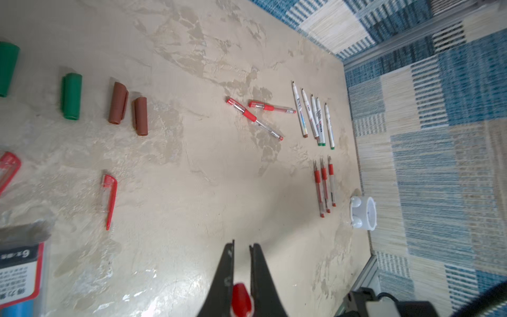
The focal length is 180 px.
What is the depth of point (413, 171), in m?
0.592
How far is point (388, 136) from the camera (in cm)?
64.0
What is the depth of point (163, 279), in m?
0.211
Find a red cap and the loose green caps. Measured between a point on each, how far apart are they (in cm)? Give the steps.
Red cap: at (241, 300), depth ≈ 7.8 cm
Loose green caps: at (72, 96), depth ≈ 17.4 cm
Offset in the image plane ≈ 20.3 cm
Depth offset = 17.4 − 7.8 = 9.6 cm
Total distance = √(offset in the image plane² + depth offset²) = √(20.3² + 9.6²) = 22.5 cm
